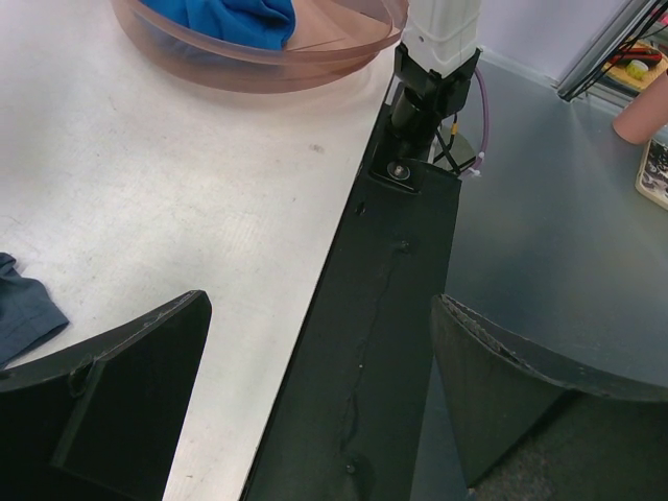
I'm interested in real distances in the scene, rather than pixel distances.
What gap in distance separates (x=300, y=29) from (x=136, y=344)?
24.88 inches

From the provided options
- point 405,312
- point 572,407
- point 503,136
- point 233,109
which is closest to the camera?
point 572,407

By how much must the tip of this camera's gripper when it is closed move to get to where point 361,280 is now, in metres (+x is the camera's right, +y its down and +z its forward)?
(0.037, 0.010, 0.290)

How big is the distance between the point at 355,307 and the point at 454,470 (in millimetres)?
175

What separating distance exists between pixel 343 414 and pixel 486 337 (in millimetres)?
298

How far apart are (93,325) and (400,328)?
0.287 m

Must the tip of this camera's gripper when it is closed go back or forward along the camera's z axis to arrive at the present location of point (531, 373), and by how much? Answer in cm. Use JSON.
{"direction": "back", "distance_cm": 7.3}

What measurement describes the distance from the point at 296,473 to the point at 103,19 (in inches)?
23.56

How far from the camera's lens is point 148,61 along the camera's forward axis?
52.0 cm

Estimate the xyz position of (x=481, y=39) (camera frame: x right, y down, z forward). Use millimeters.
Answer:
(265, -382, 718)

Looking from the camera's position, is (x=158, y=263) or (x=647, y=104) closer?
(x=158, y=263)

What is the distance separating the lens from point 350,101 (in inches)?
22.63

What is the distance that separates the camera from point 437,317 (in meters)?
0.138

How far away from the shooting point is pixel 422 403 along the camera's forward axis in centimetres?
39.0

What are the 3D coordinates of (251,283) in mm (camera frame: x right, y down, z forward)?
(-80, 28, 408)

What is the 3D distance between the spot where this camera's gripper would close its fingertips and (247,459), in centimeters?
24.6

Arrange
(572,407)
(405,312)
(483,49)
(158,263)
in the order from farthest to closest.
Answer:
(483,49)
(405,312)
(158,263)
(572,407)

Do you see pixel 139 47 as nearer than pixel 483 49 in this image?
Yes

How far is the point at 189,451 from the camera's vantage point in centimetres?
32.7

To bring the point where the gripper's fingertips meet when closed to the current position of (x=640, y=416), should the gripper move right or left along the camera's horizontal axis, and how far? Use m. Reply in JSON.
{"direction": "right", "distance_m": 0.041}

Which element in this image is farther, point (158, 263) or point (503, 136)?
point (503, 136)

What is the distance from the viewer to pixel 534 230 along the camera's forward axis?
54.2 cm

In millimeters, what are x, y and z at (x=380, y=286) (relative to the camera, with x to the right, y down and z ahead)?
(52, 34, 441)

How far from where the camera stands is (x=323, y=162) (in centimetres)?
50.8

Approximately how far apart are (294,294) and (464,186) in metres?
0.288

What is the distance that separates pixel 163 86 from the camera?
506 mm

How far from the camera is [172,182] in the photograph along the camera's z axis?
1.453 ft
